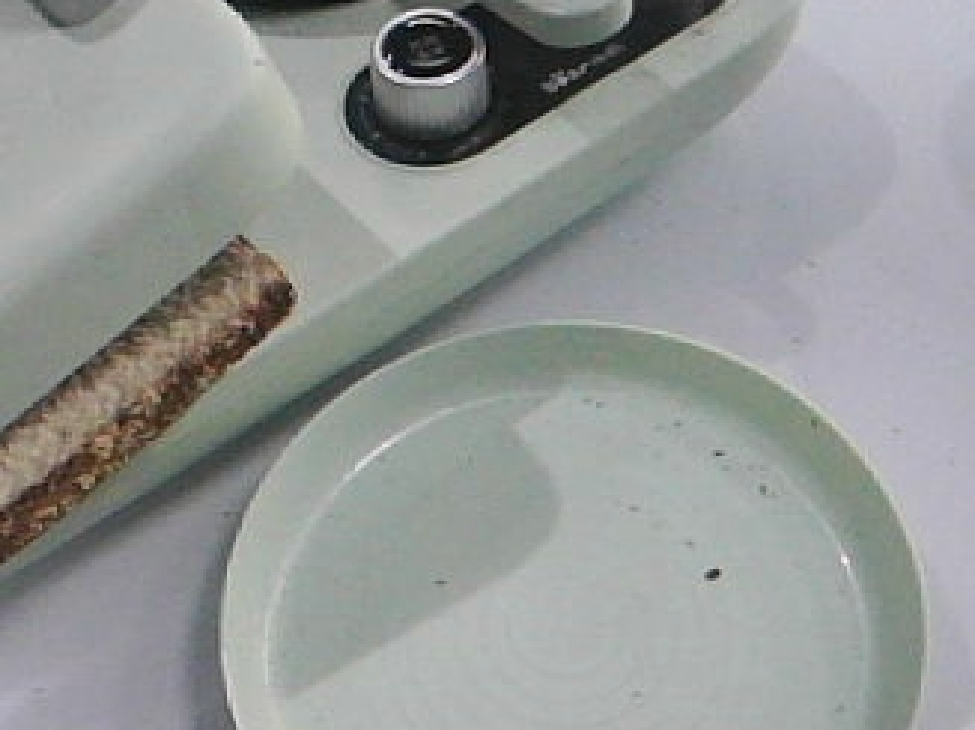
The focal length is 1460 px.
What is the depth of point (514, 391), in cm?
43.6
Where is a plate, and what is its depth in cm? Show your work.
Location: (579, 537)
Edges: (267, 477), (912, 710)
Span in pixels = √((912 − 267)² + (710 − 477)²) = 686 px
Actual span ≈ 18.2 cm
Depth = focal length × actual span / span in pixels = 1460 × 18.2 / 686 = 38.7 cm
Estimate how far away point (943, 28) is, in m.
0.51
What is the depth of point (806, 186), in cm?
48.1
